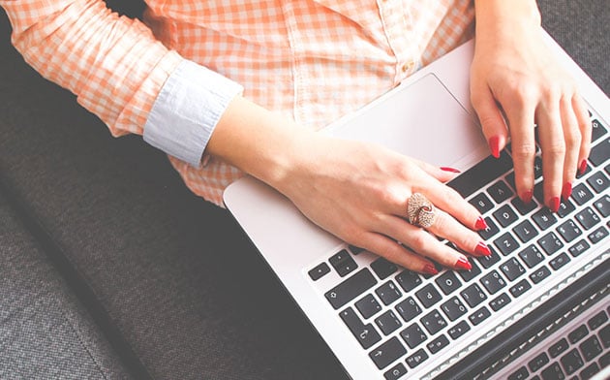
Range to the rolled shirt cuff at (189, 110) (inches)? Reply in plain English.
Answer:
The rolled shirt cuff at (189, 110) sits 34 inches from the camera.
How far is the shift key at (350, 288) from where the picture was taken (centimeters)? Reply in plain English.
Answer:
The range from the camera to the shift key at (350, 288) is 81 centimeters.
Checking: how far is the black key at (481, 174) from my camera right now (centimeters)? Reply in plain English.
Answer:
In camera coordinates, the black key at (481, 174) has a depth of 84 centimeters.
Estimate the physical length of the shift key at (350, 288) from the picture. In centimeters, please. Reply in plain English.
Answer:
The maximum extent of the shift key at (350, 288) is roughly 4 centimeters.
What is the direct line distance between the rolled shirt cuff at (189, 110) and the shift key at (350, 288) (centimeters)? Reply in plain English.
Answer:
The direct distance between the rolled shirt cuff at (189, 110) and the shift key at (350, 288) works out to 20 centimeters.
